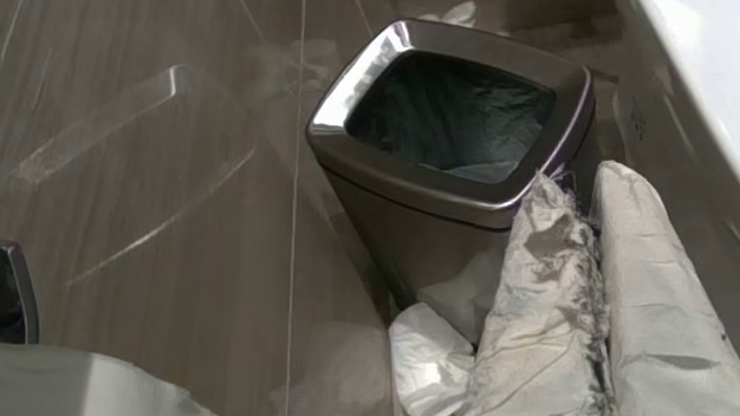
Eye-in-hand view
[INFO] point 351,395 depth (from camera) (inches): 25.6
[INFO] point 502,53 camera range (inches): 27.2
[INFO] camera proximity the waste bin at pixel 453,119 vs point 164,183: point 164,183
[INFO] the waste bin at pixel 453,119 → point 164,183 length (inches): 15.0
